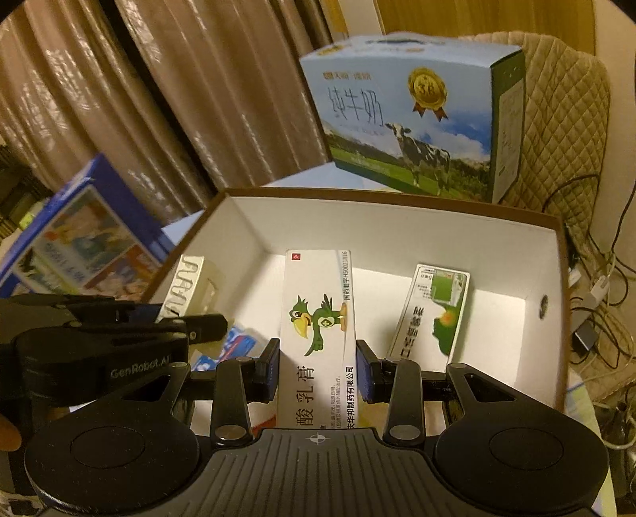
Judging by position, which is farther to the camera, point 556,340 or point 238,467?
point 556,340

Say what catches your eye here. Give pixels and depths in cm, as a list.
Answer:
- blue-and-white packet (239,346): 29.4 cm
- green-and-white packet (435,314): 25.1 cm
- white ointment carton (320,330): 13.6 cm

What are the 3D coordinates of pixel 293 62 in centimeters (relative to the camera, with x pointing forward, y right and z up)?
(97.2, -9.7, 85.7)

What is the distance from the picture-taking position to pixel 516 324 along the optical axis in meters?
0.245

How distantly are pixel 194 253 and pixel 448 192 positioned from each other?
0.307 metres

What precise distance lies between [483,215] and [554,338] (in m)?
0.109

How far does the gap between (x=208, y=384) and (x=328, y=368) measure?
0.057m

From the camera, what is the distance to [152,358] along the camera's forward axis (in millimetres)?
115

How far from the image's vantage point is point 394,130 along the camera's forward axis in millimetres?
326

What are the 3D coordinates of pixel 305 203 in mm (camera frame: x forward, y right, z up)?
(290, -12, 71)

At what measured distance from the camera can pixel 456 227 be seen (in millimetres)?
228

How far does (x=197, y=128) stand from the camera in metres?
1.196

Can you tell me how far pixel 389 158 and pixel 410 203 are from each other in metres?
0.172

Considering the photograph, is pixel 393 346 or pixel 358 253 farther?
pixel 358 253

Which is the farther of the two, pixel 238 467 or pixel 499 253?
pixel 499 253

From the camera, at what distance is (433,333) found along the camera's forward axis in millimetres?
242

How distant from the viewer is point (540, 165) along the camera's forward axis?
1.442 feet

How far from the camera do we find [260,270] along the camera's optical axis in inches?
15.59
